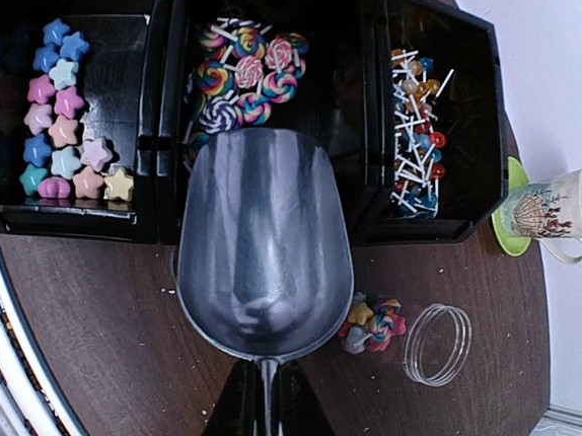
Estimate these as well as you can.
**Who's closer to the camera, the empty metal scoop at (265,243) or the black three-part tray at (164,223)?**
empty metal scoop

**I need the width of the empty metal scoop at (265,243). Use cm.**
6.0

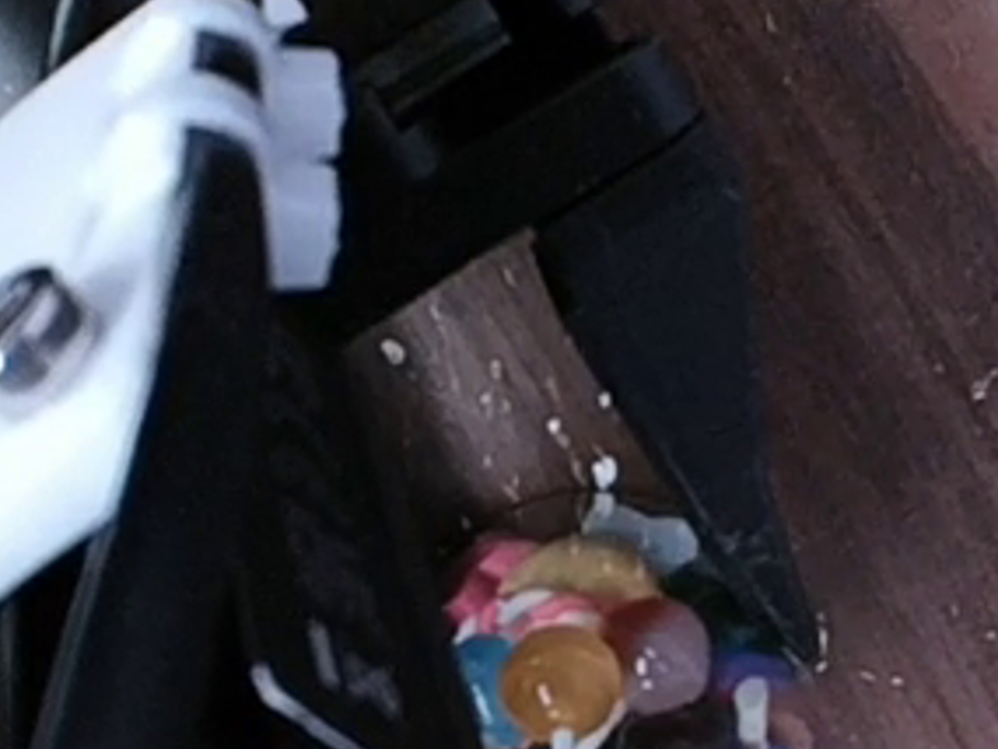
**I need the width of the candy at (572,680). Use cm.**
1.5

